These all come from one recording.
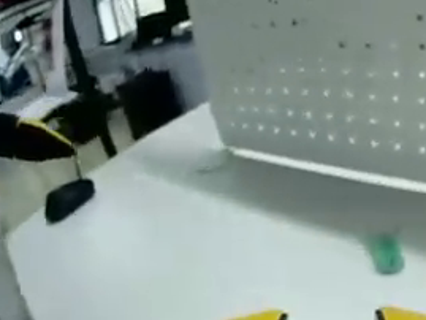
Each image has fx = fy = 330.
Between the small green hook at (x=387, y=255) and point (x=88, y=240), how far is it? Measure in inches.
14 inches.

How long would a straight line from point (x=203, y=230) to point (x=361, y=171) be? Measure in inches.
7 inches.

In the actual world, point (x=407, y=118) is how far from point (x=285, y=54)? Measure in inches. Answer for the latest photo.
6 inches.

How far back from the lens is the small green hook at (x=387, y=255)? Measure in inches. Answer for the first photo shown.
9 inches.

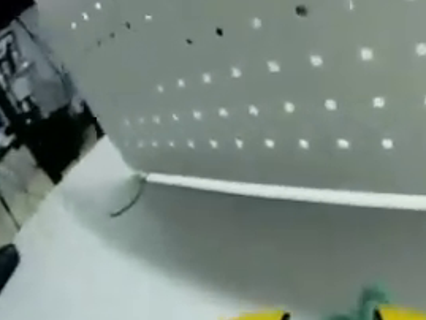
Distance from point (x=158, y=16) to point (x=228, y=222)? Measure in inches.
6 inches.

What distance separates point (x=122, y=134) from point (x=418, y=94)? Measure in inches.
11 inches.

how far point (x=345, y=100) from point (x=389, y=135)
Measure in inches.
1 inch.

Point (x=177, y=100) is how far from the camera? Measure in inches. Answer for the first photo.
108 inches.

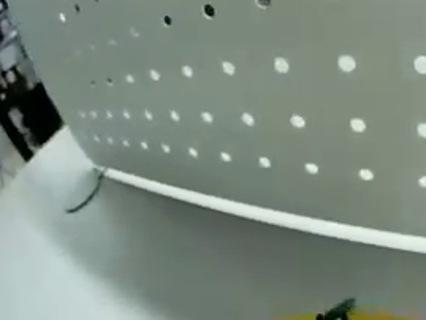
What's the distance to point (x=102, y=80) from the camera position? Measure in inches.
8 inches.

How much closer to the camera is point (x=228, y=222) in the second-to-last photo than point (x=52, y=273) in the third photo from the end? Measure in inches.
5 inches.

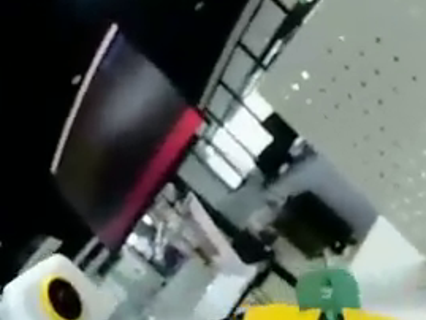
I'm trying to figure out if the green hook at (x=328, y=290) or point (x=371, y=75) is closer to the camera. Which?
The green hook at (x=328, y=290).

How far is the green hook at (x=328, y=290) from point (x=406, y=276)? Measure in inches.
17 inches.

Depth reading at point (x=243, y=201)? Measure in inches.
208 inches.

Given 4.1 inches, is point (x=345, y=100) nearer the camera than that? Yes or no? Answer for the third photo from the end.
No.

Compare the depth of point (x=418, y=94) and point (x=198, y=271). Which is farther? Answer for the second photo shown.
Point (x=198, y=271).

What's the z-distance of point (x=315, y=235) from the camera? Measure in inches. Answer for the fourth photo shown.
101 inches.

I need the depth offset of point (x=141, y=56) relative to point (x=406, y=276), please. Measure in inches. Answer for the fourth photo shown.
11 inches.

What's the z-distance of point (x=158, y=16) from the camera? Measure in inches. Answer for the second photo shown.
8 inches.

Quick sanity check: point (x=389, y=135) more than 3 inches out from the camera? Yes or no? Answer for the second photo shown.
Yes.

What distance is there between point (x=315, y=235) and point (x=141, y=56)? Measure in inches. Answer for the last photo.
89 inches.

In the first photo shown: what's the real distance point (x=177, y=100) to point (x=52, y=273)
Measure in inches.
97 inches.

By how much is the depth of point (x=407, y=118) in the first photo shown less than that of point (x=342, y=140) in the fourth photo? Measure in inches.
5 inches.

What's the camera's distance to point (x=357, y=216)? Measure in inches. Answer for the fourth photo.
97 inches.

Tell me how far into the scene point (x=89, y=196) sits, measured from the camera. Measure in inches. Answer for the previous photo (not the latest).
12 inches.

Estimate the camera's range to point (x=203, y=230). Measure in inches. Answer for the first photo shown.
14 inches.

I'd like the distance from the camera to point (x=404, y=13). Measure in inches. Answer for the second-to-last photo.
3 inches.

